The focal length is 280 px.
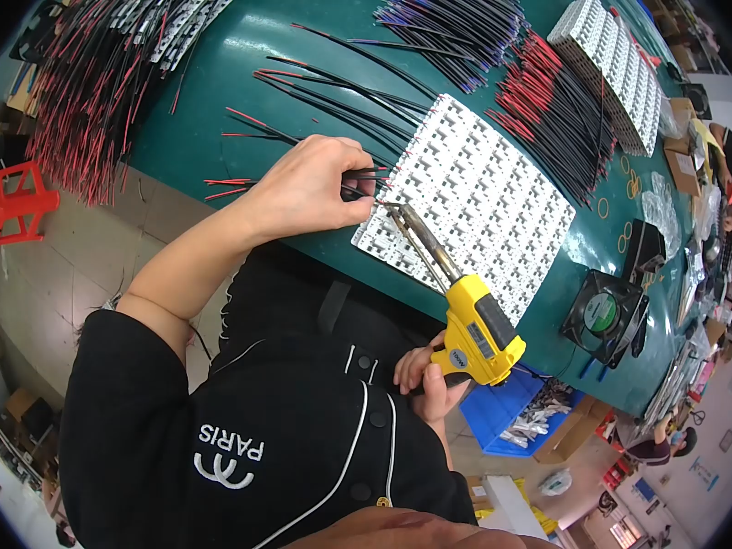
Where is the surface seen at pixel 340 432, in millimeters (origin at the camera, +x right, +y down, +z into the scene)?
(-18, 114, 180)

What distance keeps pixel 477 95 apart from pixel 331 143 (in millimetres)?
201

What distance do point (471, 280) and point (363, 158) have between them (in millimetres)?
131

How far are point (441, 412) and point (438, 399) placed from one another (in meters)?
0.02

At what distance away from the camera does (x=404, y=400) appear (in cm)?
27.3

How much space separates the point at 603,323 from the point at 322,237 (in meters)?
0.40

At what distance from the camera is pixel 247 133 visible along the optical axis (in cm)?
23.7

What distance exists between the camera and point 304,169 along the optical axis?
0.625 ft

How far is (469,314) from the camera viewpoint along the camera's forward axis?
0.674 ft

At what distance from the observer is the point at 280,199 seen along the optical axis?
191mm

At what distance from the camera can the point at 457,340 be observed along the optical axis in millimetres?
223

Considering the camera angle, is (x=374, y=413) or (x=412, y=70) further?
(x=412, y=70)

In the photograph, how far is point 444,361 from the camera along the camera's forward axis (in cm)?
24.0

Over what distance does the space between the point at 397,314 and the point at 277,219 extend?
0.990 feet

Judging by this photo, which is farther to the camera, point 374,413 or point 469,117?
point 469,117

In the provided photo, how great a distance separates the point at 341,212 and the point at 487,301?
134 mm

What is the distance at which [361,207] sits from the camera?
23.7 centimetres

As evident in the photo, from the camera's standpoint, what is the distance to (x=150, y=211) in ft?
3.10

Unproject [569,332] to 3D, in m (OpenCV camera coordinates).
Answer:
(0.325, 0.090, 0.357)

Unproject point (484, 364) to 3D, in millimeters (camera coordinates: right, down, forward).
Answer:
(95, 72, 204)
